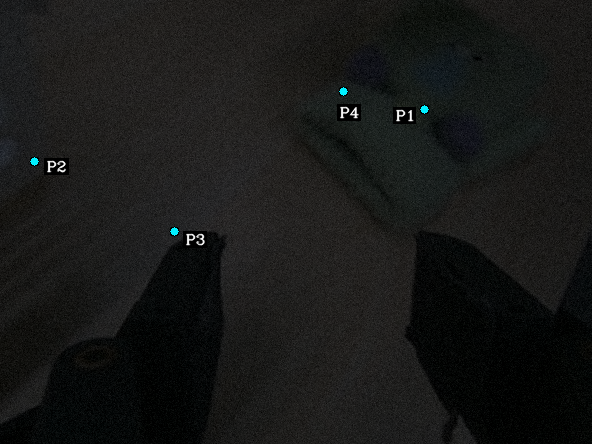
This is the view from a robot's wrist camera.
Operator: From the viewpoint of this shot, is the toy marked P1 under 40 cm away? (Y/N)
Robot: Y
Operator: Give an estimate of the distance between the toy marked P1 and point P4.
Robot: 2.9 cm
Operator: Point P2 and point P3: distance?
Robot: 4.2 cm
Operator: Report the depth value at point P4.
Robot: 17.3 cm
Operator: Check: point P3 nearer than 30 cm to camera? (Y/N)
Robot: Y
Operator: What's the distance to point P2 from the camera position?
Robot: 13.1 cm
